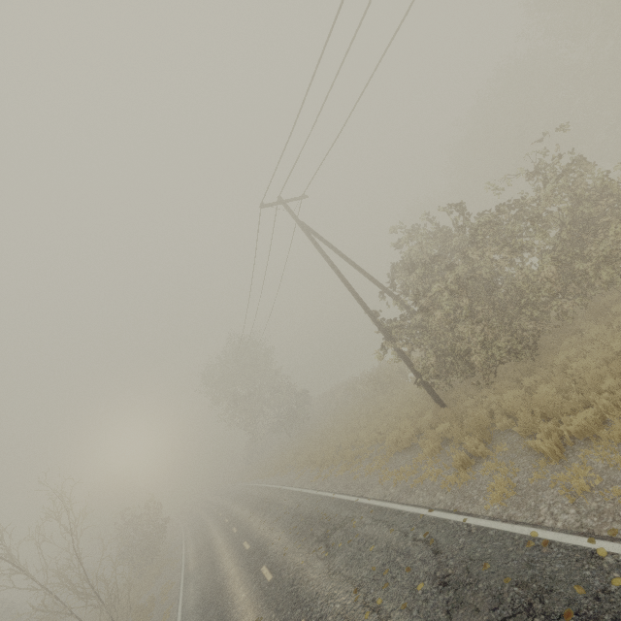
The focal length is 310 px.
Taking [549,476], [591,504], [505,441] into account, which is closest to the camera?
[591,504]

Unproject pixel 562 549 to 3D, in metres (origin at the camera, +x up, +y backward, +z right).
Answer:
(-3.67, -4.77, 3.86)

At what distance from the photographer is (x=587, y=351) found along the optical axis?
366 inches

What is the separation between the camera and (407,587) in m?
6.12

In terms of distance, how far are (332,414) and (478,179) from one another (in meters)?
34.8

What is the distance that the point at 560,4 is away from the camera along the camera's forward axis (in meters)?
23.2

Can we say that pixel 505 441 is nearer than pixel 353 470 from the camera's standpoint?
Yes

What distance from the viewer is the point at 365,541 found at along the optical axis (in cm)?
848

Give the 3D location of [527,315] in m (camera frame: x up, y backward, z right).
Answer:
(-0.19, -11.09, 7.74)

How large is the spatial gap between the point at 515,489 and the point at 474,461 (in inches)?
75.3

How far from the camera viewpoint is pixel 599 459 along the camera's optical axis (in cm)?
586

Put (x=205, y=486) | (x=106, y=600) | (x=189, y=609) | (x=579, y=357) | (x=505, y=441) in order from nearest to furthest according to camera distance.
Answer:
(x=505, y=441) < (x=579, y=357) < (x=189, y=609) < (x=106, y=600) < (x=205, y=486)

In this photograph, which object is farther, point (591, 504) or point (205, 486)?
point (205, 486)

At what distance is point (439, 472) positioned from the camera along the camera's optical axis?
30.5 feet

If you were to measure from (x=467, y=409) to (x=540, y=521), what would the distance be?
5999mm

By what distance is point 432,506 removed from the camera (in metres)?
8.08

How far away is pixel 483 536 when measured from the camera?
5.99 metres

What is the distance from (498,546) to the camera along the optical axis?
5562 mm

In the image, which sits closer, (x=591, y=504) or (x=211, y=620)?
(x=591, y=504)

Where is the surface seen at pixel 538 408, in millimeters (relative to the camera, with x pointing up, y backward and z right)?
(-2417, -7621, 5585)
